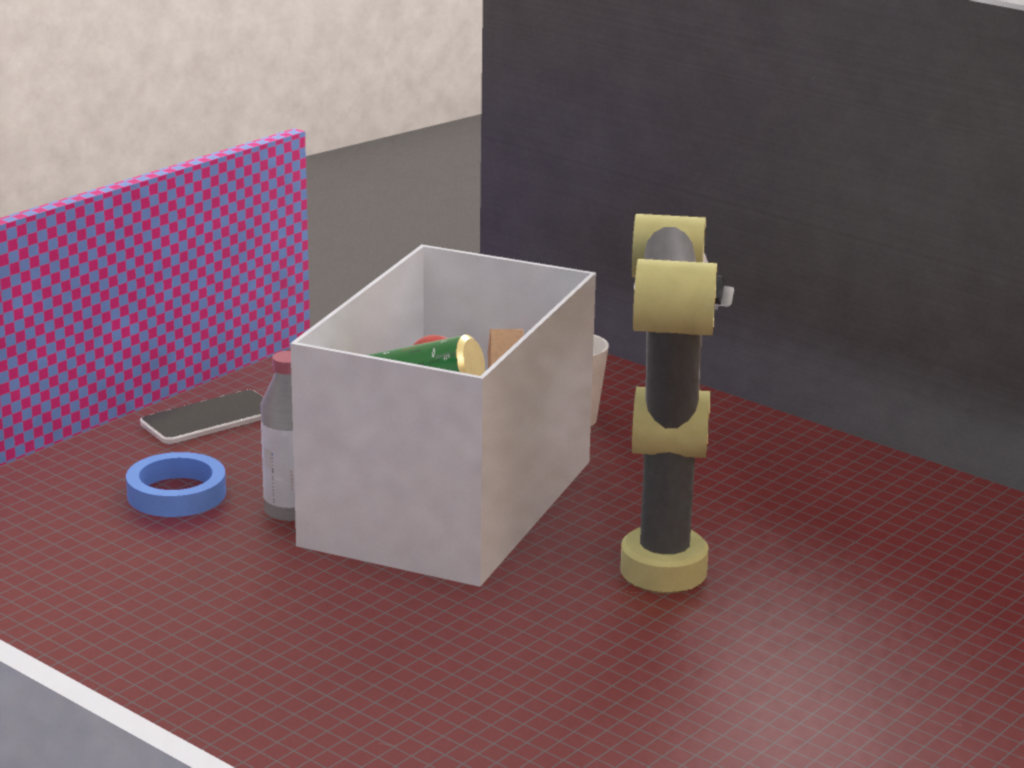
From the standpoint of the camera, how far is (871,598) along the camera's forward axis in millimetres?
2041

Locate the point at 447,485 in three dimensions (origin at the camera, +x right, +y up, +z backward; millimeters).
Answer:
(-61, -97, -2020)

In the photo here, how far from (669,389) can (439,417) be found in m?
0.221

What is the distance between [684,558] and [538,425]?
0.686 feet

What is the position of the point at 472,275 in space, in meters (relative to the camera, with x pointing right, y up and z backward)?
(-0.042, 0.116, -2.268)

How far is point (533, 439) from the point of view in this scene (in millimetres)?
2121

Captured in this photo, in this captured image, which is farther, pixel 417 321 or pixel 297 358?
pixel 417 321

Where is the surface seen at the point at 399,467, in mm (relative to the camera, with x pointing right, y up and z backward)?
(-108, -80, -2034)

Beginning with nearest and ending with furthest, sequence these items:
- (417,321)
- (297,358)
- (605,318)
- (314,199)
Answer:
(297,358), (417,321), (605,318), (314,199)

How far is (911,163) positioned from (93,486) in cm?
96.2

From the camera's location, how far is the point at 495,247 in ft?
9.229

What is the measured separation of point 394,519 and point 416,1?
421.8cm

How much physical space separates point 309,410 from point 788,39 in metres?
0.755

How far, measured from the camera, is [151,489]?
2.174 metres

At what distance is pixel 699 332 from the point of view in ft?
6.123

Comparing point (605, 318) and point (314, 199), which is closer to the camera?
point (605, 318)

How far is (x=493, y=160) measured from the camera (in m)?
2.768

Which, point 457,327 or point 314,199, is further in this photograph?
point 314,199

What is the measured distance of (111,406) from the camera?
2.688m

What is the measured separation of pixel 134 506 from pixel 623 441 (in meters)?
0.543

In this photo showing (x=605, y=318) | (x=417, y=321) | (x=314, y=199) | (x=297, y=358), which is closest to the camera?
(x=297, y=358)

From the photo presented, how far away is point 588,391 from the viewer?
7.413 ft

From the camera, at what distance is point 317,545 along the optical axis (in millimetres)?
2108
